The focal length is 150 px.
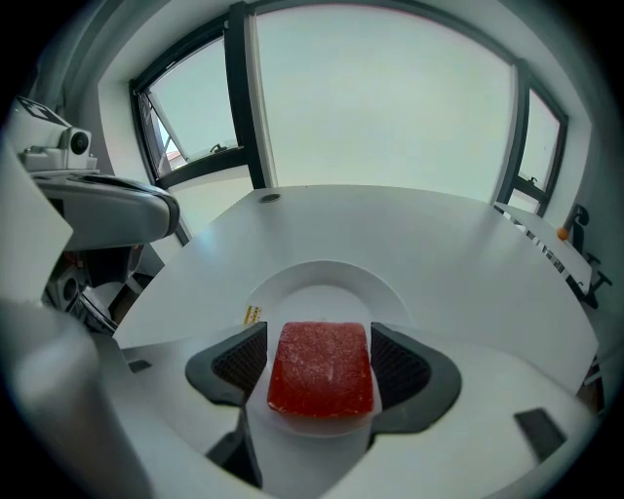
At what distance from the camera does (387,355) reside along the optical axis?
0.064 m

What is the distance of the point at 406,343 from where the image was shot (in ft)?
0.185

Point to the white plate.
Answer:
(327,276)

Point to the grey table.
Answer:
(409, 225)
